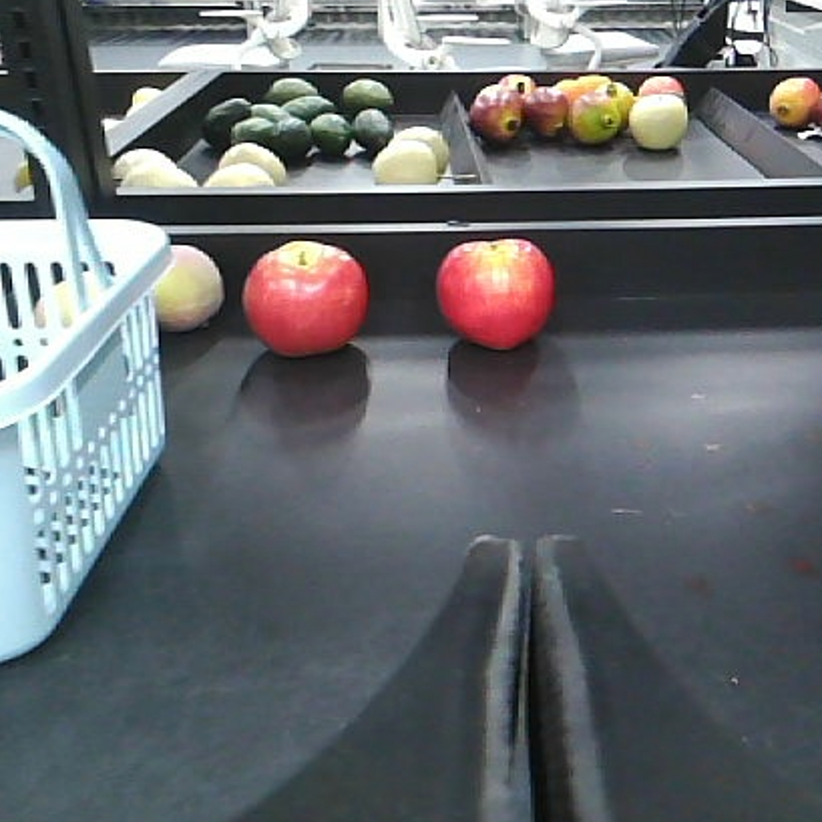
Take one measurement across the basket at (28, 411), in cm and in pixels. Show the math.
Physical size: about 25.3 cm
Edge pixels: (28, 125), (28, 650)
Size in pixels = 650 - 125 = 525 px
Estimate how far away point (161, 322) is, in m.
0.846
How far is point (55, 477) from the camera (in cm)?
49.2
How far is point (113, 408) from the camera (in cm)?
56.5
